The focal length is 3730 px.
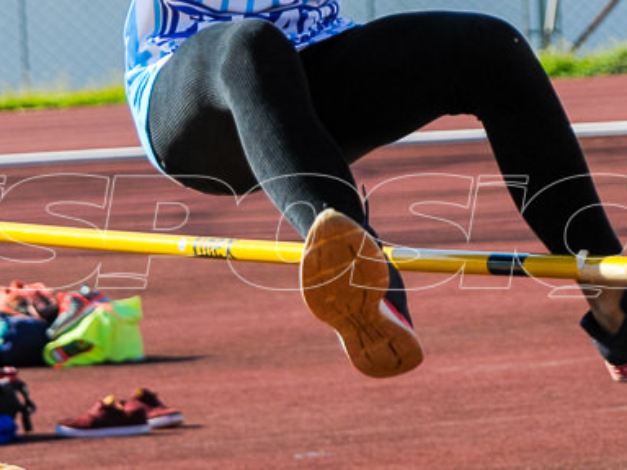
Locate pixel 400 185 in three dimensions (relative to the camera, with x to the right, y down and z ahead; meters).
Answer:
(0.46, -0.26, 19.70)

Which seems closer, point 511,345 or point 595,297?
point 595,297

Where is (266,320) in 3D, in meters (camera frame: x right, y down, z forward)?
(-0.17, 0.31, 13.48)

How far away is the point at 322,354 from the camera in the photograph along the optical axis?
11966mm

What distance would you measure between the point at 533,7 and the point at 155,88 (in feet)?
69.2

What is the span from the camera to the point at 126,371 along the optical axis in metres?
11.7

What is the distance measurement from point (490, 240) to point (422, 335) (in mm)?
3625

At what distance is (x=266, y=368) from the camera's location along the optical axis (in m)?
11.6

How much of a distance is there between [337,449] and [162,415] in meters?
0.97

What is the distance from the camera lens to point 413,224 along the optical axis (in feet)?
56.4

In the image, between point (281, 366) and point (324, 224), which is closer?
point (324, 224)

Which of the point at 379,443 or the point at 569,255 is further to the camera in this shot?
the point at 379,443

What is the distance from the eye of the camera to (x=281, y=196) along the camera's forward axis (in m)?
4.54

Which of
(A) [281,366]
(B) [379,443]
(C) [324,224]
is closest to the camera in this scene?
(C) [324,224]

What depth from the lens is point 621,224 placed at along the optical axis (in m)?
16.3

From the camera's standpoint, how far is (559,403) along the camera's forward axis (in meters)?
9.92

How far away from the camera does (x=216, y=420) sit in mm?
9977

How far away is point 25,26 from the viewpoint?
2677cm

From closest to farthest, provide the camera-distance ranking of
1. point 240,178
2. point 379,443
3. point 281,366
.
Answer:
point 240,178
point 379,443
point 281,366

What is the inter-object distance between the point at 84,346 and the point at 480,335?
1.34 meters

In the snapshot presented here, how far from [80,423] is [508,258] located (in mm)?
5184

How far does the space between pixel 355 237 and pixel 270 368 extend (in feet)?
23.9

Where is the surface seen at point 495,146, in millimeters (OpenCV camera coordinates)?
(246, -121, 5056)
